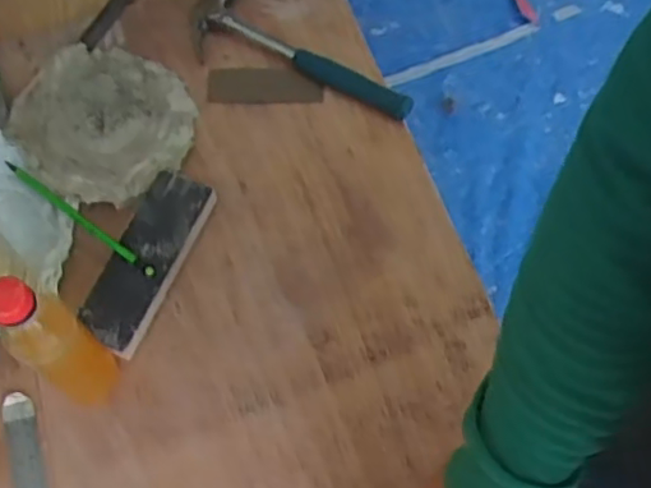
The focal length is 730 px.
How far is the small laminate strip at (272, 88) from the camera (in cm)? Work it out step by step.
Endpoints: (207, 89), (323, 89)
Actual size ≈ 12.1 cm
Size in pixels = 323 - 207 = 116 px
Distance from the camera = focal length · actual size / size in pixels = 730 · 12.1 / 116 = 76.1 cm
